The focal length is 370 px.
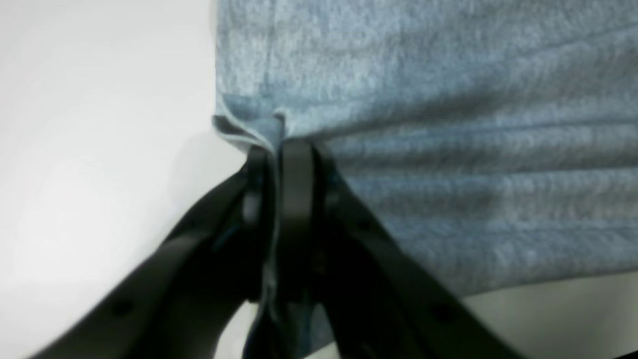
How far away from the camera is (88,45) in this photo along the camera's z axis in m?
0.15

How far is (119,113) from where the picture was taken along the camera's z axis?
15.6 centimetres

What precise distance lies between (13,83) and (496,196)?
213 mm

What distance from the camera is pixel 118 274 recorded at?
0.16 m

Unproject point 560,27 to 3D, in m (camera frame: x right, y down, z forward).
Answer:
(0.112, -0.071, 0.182)

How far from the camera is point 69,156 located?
0.496 ft

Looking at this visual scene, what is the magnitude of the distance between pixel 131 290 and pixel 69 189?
11.6 cm

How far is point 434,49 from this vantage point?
0.553 ft

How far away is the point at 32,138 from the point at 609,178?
259 mm

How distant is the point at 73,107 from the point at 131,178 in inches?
1.51

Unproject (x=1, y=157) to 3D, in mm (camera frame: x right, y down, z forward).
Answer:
(-133, -9, 144)

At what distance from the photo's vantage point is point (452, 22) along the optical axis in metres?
0.17

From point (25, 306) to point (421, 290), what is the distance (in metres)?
0.17

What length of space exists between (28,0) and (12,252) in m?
0.11

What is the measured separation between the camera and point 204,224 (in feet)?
0.28

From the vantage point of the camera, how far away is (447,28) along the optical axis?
0.17 meters

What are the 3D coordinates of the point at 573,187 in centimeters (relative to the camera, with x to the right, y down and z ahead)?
(11.6, 0.4, 17.8)

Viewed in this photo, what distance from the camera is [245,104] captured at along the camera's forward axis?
0.15 m
